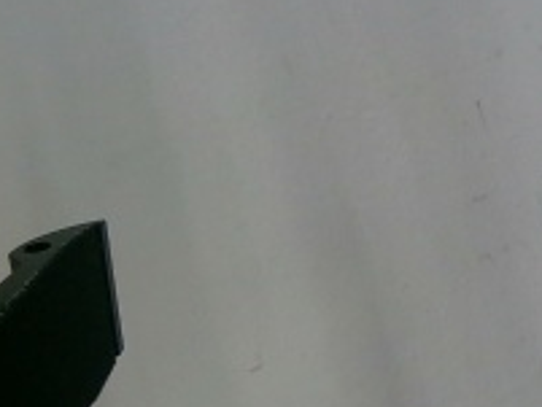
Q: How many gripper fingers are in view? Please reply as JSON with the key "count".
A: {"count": 1}
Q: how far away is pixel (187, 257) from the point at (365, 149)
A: 0.096 m
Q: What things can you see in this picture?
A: A dark gripper finger, a pale marked surface
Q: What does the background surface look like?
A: It is a plain, pale grey surface with a few faint marks on it.
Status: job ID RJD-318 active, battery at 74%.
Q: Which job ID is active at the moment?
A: The active job ID is RJD-318.
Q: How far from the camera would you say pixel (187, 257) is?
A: 0.272 m
